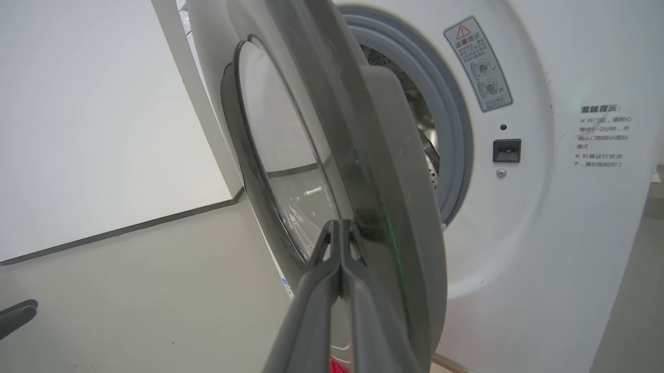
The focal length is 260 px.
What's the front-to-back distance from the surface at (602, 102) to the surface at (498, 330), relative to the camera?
By about 14.7 cm.

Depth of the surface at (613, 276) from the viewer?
Looks like 21.2 cm.

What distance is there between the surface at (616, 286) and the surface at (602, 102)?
It comes to 16.2 cm.

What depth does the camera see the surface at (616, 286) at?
21.4 cm or so.

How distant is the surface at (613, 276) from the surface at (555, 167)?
Looks like 11.0 cm.

